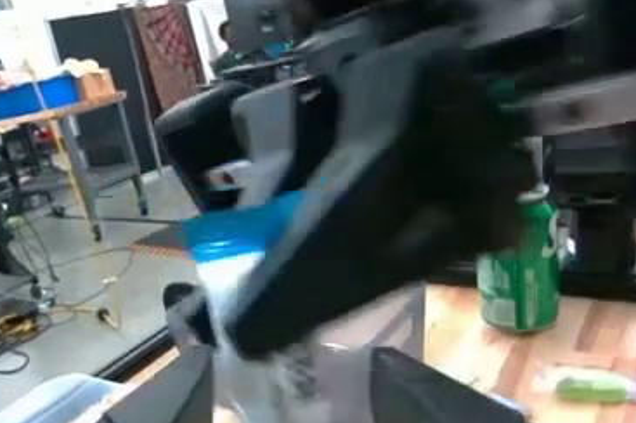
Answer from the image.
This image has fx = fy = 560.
Compute the lateral displacement of the green can seen at column 517, row 273 from the center of the fingertips.
From here, 217mm right.
How far forward must the end effector still travel before its fingertips come level with the green can seen at column 517, row 273?
342mm or so.
